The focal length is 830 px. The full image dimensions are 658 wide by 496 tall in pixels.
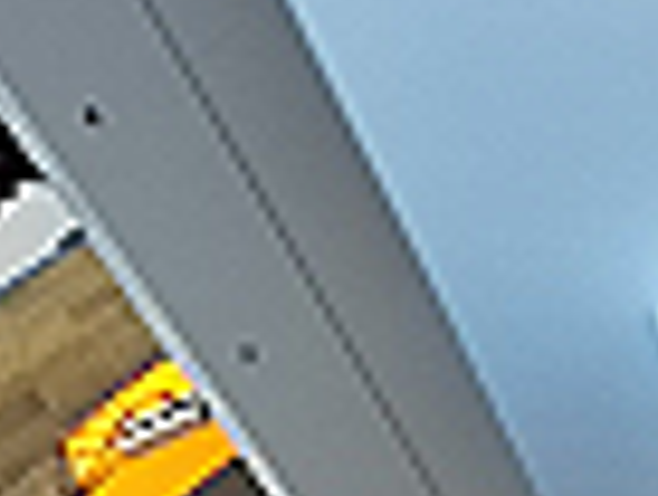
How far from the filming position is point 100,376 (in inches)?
101.39

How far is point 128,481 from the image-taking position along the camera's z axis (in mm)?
2072

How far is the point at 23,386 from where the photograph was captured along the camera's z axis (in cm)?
276.3

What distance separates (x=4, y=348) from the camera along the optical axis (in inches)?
121.09

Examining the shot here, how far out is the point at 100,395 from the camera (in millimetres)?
2488

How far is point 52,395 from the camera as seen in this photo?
8.581 ft

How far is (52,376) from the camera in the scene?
2726mm

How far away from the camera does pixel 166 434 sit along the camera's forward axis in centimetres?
213.8
